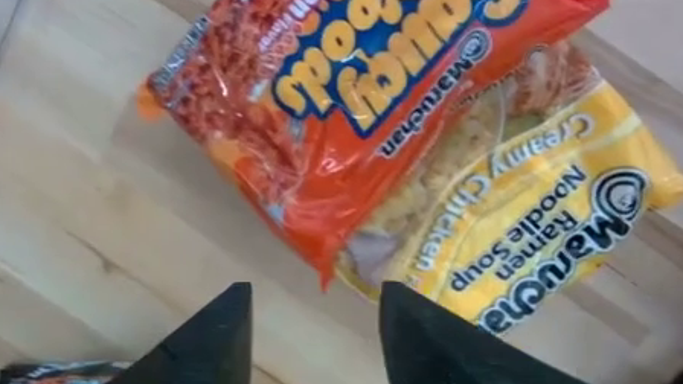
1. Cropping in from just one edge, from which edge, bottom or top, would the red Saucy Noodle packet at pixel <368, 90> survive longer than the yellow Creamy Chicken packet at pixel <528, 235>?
Bottom.
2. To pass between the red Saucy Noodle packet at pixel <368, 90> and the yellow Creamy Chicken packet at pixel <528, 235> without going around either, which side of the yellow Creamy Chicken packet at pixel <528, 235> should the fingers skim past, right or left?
Left.
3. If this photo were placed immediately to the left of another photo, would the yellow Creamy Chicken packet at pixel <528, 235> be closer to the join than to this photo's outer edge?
Yes.
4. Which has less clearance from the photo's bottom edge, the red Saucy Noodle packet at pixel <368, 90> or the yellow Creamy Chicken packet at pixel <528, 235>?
The yellow Creamy Chicken packet.
